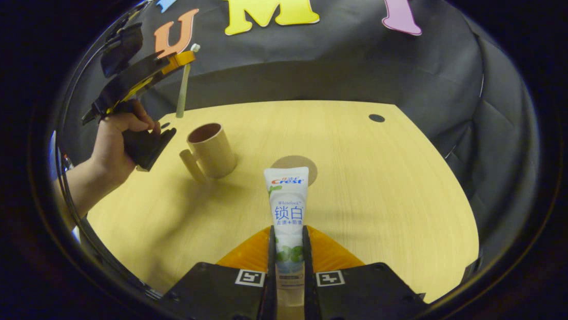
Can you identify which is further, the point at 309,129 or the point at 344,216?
the point at 309,129

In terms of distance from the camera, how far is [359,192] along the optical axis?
247mm

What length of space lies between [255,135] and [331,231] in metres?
0.302

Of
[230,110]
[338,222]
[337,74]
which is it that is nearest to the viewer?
[338,222]

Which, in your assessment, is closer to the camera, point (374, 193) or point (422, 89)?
point (374, 193)

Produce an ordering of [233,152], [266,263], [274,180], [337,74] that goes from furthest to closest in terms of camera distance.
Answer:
[337,74], [233,152], [274,180], [266,263]

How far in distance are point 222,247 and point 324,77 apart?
1.913 feet

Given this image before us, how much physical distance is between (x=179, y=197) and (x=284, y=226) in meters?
0.252

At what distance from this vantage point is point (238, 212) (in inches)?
9.56

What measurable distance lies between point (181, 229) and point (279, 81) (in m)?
0.548

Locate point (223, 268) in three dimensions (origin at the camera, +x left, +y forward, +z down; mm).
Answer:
(33, 66, 66)

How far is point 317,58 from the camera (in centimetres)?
43.7

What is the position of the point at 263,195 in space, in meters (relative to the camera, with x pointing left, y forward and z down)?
(0.034, 0.266, 0.066)

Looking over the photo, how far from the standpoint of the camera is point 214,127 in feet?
0.968

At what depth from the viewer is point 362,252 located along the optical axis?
170 millimetres

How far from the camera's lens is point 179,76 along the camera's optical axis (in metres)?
0.511

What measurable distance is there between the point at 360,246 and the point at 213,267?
7.57 inches

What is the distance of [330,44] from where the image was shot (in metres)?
0.395

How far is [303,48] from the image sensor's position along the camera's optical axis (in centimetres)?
42.3

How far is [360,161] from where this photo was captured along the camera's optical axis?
0.301 metres

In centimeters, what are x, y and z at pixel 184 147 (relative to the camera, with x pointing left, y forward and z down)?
(27.6, 40.1, -3.7)

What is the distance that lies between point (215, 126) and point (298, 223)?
0.841ft

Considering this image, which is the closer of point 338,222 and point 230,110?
point 338,222
